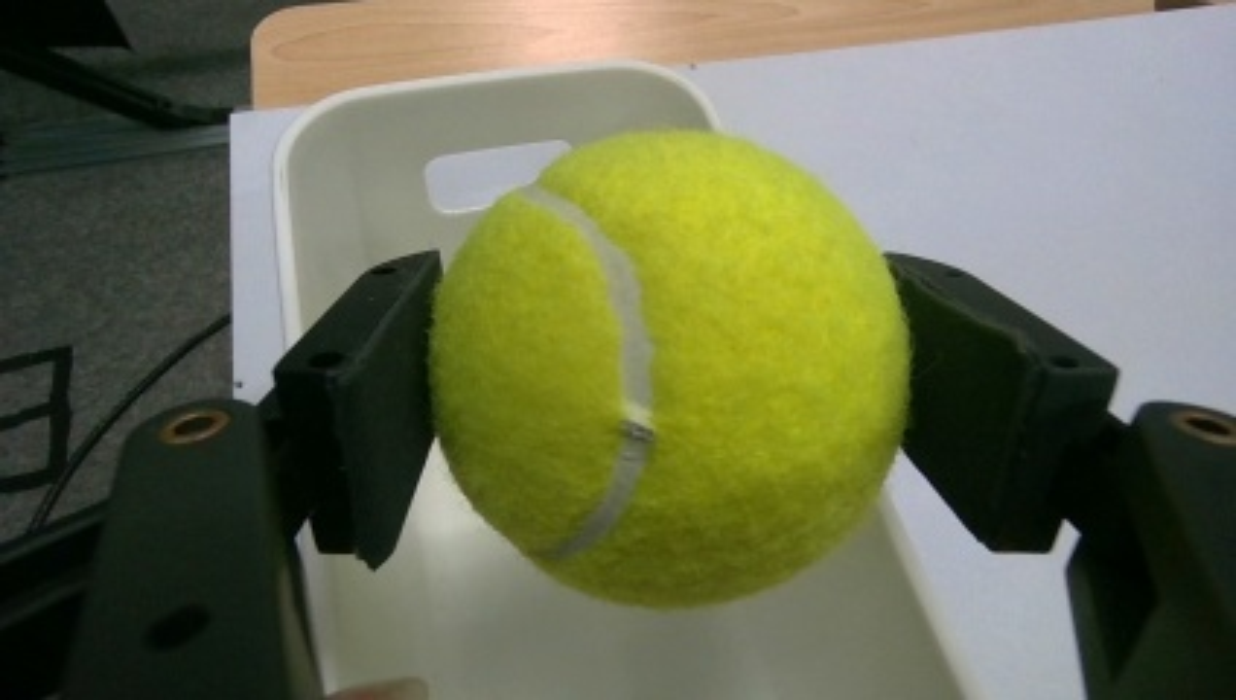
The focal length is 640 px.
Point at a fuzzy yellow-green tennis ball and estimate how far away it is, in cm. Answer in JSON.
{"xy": [671, 345], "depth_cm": 7.3}
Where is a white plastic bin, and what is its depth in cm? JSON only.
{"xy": [462, 619], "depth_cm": 18.0}
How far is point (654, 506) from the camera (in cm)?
7.5
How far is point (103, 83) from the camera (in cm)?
101.4
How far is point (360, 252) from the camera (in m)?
0.173
